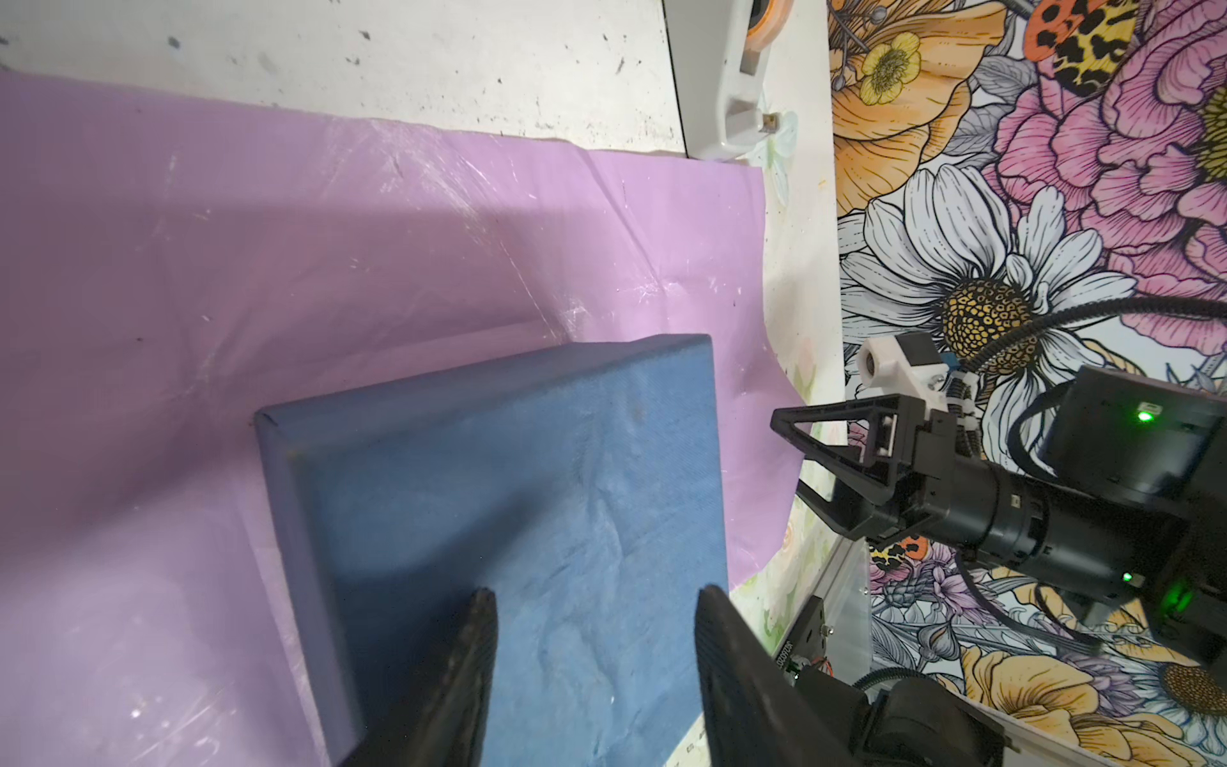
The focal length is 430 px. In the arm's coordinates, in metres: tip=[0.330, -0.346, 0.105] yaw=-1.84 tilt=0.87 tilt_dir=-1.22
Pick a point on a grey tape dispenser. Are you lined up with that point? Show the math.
Grey tape dispenser: pixel (730, 80)
Spot straight below the gripper: (540, 586)
Offset right in the image: about 0.168 m
Offset up in the image: about 0.207 m
Image right, in the arm's axes = (cos(yaw), sin(yaw)) = (cos(-1.84), sin(-1.84)) = (-0.266, -0.964)
Image up, in the arm's axes = (-sin(yaw), cos(yaw)) = (0.964, -0.266)
Move = offset right * image right + offset up * image up = 0.168 * (-0.266, -0.964) + 0.207 * (0.964, -0.266) = (0.155, -0.217) m
New position = tip + move = (0.330, -0.346) + (0.155, -0.217) = (0.485, -0.563) m
Distance to move = sqrt(0.155^2 + (-0.217)^2) = 0.267 m
Lined up (within 0.02 m)? 0.267 >= 0.02, so no
